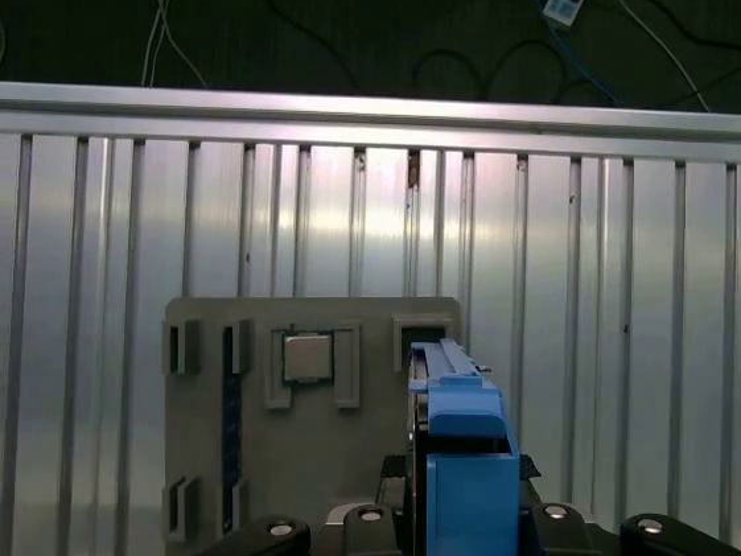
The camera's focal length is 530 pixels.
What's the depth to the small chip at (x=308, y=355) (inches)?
14.2 inches or so.
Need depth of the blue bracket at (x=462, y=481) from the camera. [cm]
About 11.7 centimetres.
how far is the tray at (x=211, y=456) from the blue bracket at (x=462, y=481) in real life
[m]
Best guess: 0.299 metres.
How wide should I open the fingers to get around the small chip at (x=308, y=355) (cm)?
About 3.2 centimetres.
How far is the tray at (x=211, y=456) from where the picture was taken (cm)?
I'd estimate 36.1 centimetres.
